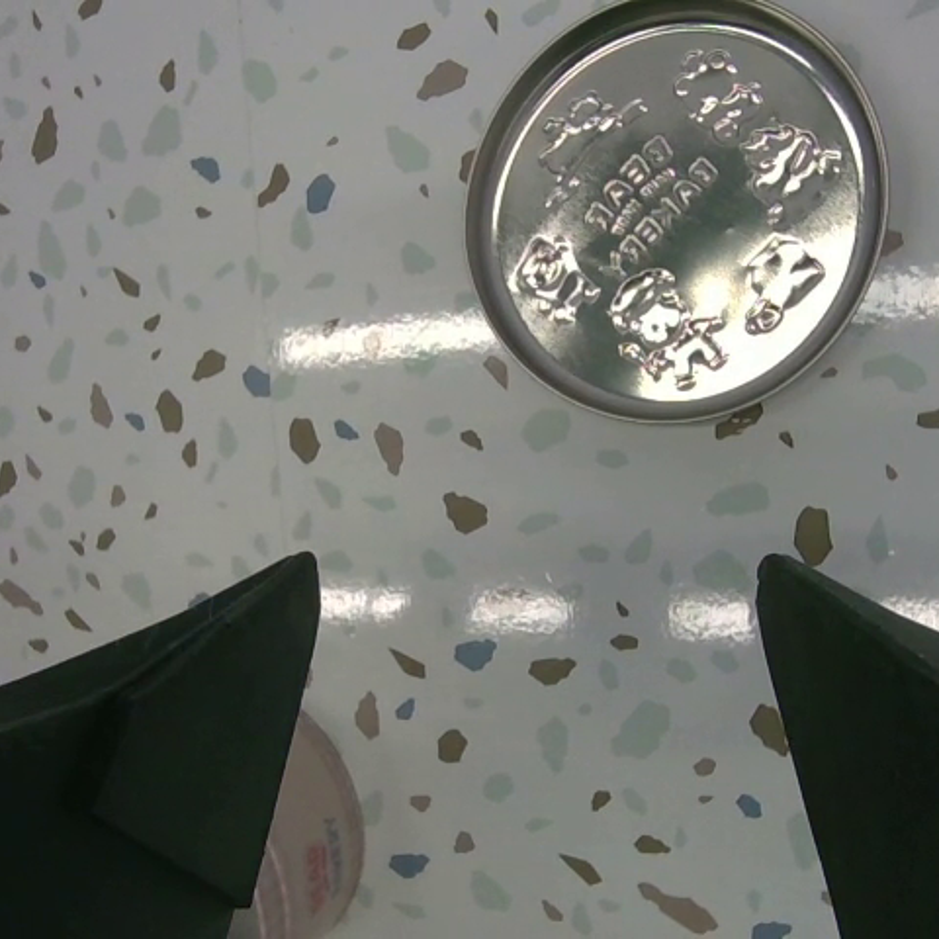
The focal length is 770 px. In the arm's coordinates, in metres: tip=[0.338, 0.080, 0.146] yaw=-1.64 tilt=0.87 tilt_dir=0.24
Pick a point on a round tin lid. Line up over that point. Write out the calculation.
Round tin lid: at (677, 196)
Where the gripper would land: (663, 509)
Error right in the image ≈ 0.006 m
Error up in the image ≈ 0.107 m
Image right, in the arm's axes = (cos(yaw), sin(yaw)) = (cos(-1.64), sin(-1.64)) = (-0.069, -0.998)
Image up, in the arm's axes = (-sin(yaw), cos(yaw)) = (0.998, -0.069)
Move = error right × image right + error up × image up = 0.006 × (-0.069, -0.998) + 0.107 × (0.998, -0.069) = (0.106, -0.013) m
Goal = tip + move = (0.338, 0.080) + (0.106, -0.013) = (0.444, 0.067) m
Distance to move = √(0.106² + (-0.013)²) = 0.107 m
Lined up before moving (within 0.02 m)? 0.107 ≥ 0.02, so no
